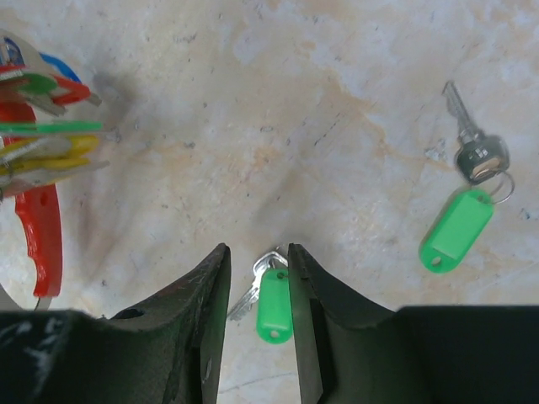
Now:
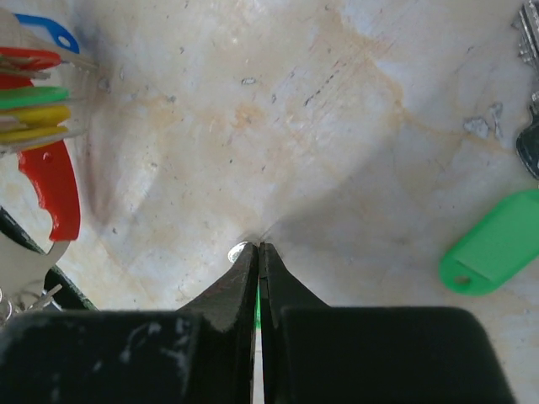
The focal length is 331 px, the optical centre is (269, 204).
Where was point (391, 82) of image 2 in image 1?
[376, 127]
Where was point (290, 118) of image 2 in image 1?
[302, 156]
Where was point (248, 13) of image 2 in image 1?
[267, 79]
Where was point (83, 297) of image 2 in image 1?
hidden
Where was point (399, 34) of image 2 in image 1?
[379, 97]
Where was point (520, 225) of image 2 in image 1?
[467, 214]
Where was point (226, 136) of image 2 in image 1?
[245, 174]
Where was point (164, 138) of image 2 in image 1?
[179, 180]
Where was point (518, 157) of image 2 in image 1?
[458, 171]
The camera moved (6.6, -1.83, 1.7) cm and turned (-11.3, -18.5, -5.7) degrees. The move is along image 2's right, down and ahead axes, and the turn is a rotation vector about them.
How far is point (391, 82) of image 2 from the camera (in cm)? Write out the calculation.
In image 1: (376, 127)
Lens distortion: small
With the camera's turn undone = (376, 127) rotated by (11.3, 18.5, 5.7) degrees = (542, 51)
Parallax in x = 542 − 391 = 151 px
Pixels from centre = 542 − 269 = 273 px
Depth = (focal length × move right − pixels from centre × move ahead) / parallax = (331 × 6.6 − 273 × 1.7) / 151 = (2184.6 − 464.1) / 151 = 1720.5 / 151 = 11.4 cm
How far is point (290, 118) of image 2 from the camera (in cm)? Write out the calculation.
In image 1: (302, 156)
Lens distortion: small
With the camera's turn undone = (302, 156) rotated by (11.3, 18.5, 5.7) degrees = (432, 88)
Parallax in x = 432 − 290 = 142 px
Pixels from centre = 432 − 269 = 163 px
Depth = (focal length × move right − pixels from centre × move ahead) / parallax = (331 × 6.6 − 163 × 1.7) / 142 = (2184.6 − 277.1) / 142 = 1907.5 / 142 = 13.4 cm
